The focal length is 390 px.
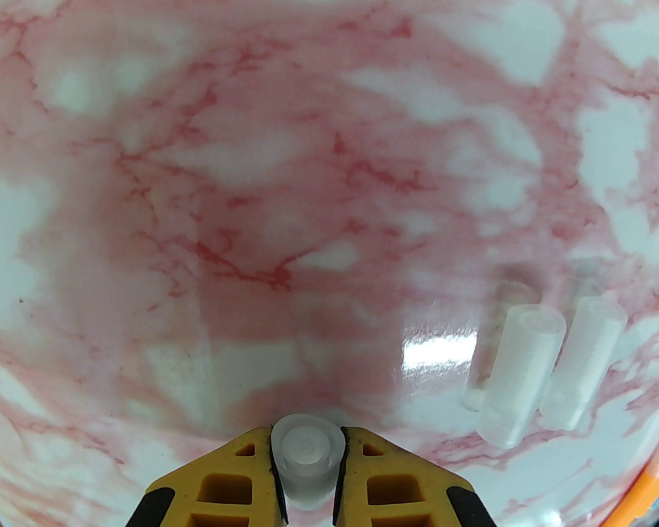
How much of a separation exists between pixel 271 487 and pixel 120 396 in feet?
0.168

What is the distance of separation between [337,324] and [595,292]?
70mm

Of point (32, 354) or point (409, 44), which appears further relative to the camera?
point (32, 354)

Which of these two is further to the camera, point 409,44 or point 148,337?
point 148,337

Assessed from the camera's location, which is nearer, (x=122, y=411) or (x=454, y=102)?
(x=454, y=102)

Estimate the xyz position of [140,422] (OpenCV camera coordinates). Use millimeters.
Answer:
(-52, 45, 92)

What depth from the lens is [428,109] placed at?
0.066 metres

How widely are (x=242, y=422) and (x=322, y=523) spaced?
6.1cm

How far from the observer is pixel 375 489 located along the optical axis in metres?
0.071

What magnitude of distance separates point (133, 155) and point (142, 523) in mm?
68

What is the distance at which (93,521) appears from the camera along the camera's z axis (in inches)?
4.75

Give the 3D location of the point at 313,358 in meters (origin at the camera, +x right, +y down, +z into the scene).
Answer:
(-0.003, 0.021, 0.085)

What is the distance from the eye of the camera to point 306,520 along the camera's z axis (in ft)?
0.373

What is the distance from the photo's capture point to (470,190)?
7.2 cm

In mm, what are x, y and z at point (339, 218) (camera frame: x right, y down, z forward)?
(2, -8, 73)

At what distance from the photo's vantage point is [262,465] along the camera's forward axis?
0.235 ft

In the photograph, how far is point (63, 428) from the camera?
9.4 cm

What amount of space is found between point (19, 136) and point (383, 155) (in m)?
0.080

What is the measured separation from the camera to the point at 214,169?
6.8cm

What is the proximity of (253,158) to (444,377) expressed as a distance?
67 millimetres

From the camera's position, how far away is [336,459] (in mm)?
75
